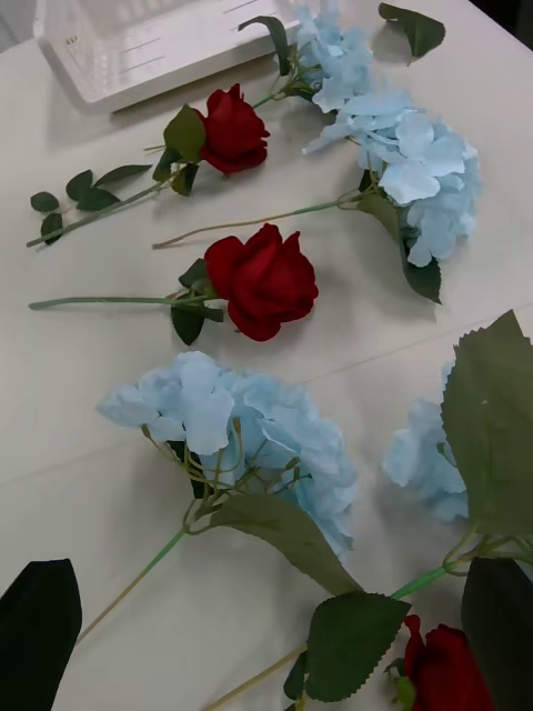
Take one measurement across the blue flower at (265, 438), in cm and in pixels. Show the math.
Actual size ~ 15.3 cm
Opposite edges: (149, 372), (355, 490)
Size in the image = sqrt((355 - 149)**2 + (490 - 372)**2) = 237 px
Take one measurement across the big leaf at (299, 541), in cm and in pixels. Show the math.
Actual size ~ 7.2 cm
Opposite edges: (228, 500), (342, 566)
Size in the image = sqrt((342 - 228)**2 + (566 - 500)**2) = 132 px
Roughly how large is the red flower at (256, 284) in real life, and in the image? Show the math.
Actual size ~ 7.5 cm
Opposite edges: (223, 298), (309, 263)
Size in the image = sqrt((309 - 223)**2 + (298 - 263)**2) = 93 px
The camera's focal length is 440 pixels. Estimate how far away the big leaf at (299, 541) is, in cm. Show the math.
Depth = focal length * actual size / size in the image = 440 * 7.2 / 132 = 24.0 cm
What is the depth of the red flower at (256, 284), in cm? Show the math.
Depth = focal length * actual size / size in the image = 440 * 7.5 / 93 = 35.5 cm
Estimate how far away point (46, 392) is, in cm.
40.7
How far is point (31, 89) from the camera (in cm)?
72.3
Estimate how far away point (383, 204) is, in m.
0.357
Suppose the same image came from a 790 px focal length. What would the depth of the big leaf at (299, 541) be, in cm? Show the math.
Depth = focal length * actual size / size in the image = 790 * 7.2 / 132 = 43.1 cm
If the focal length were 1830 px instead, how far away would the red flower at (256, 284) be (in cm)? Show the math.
Depth = focal length * actual size / size in the image = 1830 * 7.5 / 93 = 147.6 cm
